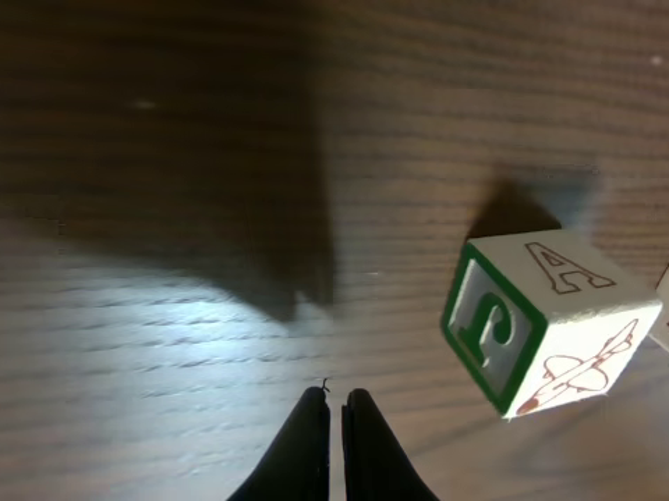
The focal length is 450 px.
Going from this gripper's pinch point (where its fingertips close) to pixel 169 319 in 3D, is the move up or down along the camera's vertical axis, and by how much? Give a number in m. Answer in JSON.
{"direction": "up", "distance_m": 0.019}

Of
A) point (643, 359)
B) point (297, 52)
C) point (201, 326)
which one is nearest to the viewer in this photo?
point (297, 52)

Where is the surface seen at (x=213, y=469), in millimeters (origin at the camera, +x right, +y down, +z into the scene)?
(-34, 63, 128)

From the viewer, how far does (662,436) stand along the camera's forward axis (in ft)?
0.751

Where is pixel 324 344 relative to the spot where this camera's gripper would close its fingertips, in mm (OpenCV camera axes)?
(-2, -10, 18)

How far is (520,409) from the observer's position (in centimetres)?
9.7

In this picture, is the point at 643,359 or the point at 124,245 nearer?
the point at 124,245

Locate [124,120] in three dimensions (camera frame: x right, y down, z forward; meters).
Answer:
(-0.033, -0.020, 0.071)

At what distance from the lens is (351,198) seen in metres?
0.092

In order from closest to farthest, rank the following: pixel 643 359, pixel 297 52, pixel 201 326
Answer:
pixel 297 52, pixel 201 326, pixel 643 359

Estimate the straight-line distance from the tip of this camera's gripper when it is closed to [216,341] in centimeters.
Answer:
3.0

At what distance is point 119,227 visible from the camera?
80 millimetres

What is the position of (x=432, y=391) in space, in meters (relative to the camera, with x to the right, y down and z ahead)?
(0.030, 0.044, 0.140)

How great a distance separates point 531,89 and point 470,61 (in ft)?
0.055

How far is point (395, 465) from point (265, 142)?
56 millimetres

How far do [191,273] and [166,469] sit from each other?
66mm

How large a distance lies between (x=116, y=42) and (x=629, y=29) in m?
0.095

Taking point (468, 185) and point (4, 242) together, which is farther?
point (468, 185)

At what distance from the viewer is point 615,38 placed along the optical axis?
90 mm

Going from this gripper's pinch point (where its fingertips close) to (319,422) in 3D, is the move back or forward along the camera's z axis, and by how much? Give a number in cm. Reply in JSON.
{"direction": "back", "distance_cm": 1.8}

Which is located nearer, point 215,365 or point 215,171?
point 215,171

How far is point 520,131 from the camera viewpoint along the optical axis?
95mm

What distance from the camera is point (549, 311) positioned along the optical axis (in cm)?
8.5

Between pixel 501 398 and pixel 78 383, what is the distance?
0.091 m

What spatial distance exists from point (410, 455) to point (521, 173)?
0.107 meters

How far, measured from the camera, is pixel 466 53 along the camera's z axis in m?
0.082

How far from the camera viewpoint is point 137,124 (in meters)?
0.072
